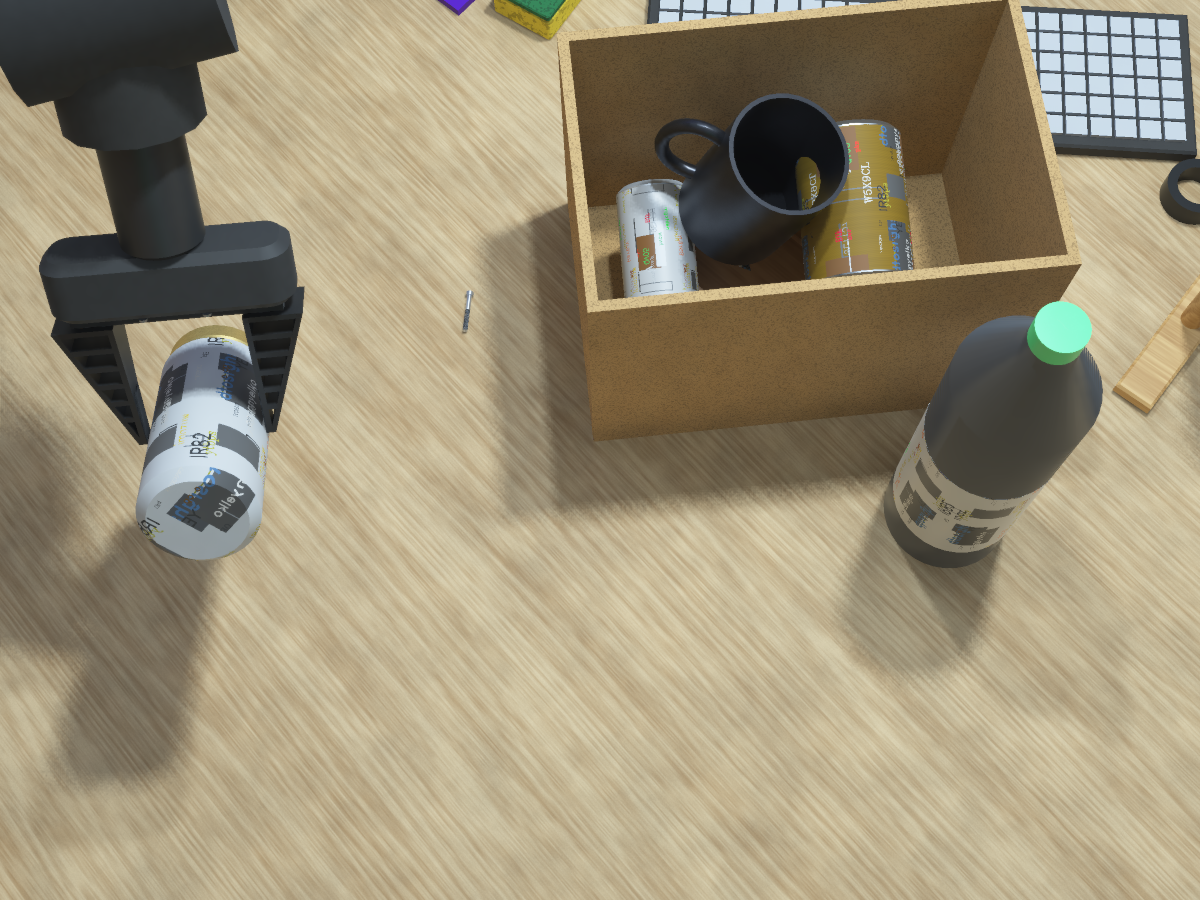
<question>If I'm looking through this camera, how far away is the bottle near [994, 434]?
A: 1504 mm
B: 858 mm
C: 490 mm</question>
<answer>B</answer>
<question>The point at [598, 12] vs the can near [860, 208]: is the first one nearer the camera?
A: Yes
B: No</question>
<answer>B</answer>
<question>How far is the point at [359, 545] from me, looking through this camera?
A: 2003 mm
B: 1090 mm
C: 6767 mm
D: 3682 mm</question>
<answer>B</answer>
<question>Find which of the mug near [763, 167] and the jar near [205, 449] lies farther from the camera.
A: the mug
B: the jar</question>
<answer>A</answer>
<question>distance camera the point at [655, 259]
A: 1055 mm
B: 1734 mm</question>
<answer>A</answer>
<question>How far apart, point to point, are the can near [860, 208] and the point at [598, 12]?
A: 608 mm
B: 355 mm</question>
<answer>B</answer>
<question>Which object has the greater depth, the point at [1157, 808] or the point at [125, 360]?
A: the point at [125, 360]
B: the point at [1157, 808]</question>
<answer>B</answer>
<question>What's the distance from my viewpoint to the point at [580, 167]?
A: 943 mm
B: 1428 mm</question>
<answer>A</answer>
